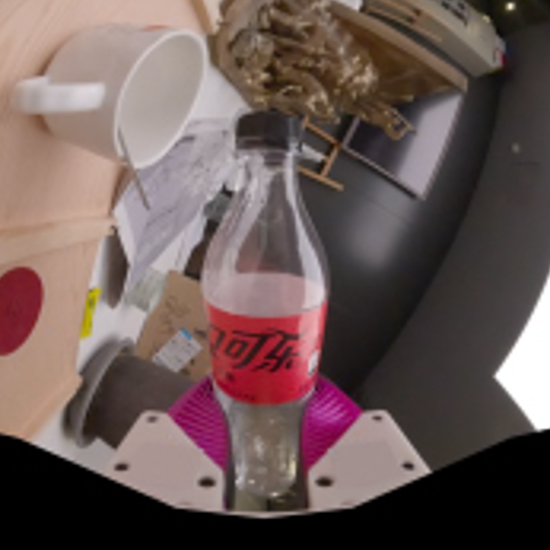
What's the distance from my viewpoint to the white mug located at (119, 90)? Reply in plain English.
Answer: It's 0.09 m away.
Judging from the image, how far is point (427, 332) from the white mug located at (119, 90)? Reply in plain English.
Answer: I get 2.78 m.
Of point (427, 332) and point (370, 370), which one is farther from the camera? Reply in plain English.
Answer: I'd go with point (370, 370).
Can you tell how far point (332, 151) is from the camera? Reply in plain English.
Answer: I'd say 2.12 m.
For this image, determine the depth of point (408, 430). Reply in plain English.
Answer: 1.98 m, roughly.
